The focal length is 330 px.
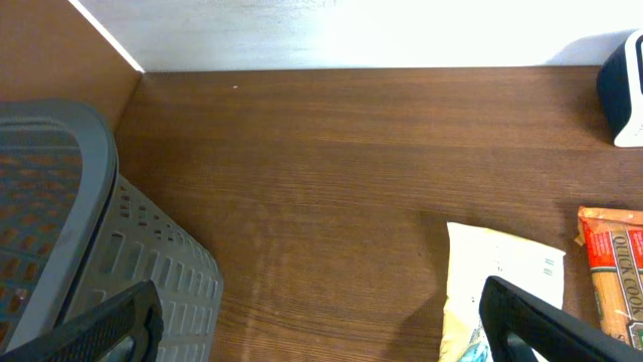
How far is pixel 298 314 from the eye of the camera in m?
0.405

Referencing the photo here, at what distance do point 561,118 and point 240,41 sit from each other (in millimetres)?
509

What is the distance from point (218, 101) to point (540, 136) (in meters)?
0.515

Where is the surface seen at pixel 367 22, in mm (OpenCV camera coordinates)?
(66, -235, 481)

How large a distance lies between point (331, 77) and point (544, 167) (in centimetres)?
35.0

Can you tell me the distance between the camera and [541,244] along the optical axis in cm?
35.8

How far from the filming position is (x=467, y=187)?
0.440m

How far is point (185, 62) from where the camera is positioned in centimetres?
61.7

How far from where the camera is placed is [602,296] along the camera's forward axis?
34.0cm

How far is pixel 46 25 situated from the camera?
1.535ft

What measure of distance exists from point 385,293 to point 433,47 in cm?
37.3

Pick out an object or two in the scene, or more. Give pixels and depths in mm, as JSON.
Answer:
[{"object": "white barcode scanner", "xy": [624, 93], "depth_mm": 399}, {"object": "grey basket", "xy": [81, 231], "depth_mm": 164}, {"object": "pale snack bag", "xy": [485, 255], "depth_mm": 351}]

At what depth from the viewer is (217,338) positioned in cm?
40.7

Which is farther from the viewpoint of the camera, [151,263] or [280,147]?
[280,147]

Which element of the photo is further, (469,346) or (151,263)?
(469,346)

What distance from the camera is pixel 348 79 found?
0.555 m

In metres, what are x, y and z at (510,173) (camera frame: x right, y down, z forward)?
(0.254, -0.011, 0.438)
